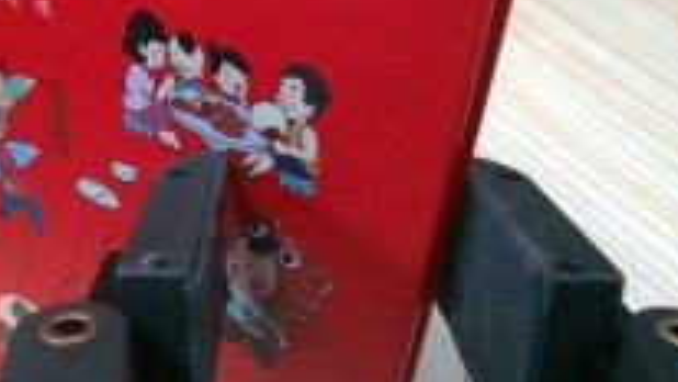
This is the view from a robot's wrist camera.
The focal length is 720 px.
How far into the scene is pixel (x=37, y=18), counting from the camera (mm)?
Roughly 100 millimeters from the viewpoint.
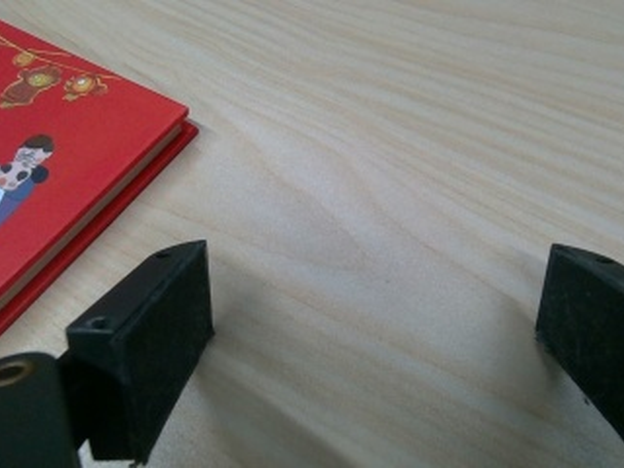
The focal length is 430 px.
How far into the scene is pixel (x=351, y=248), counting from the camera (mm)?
Roughly 112 millimeters from the viewpoint.
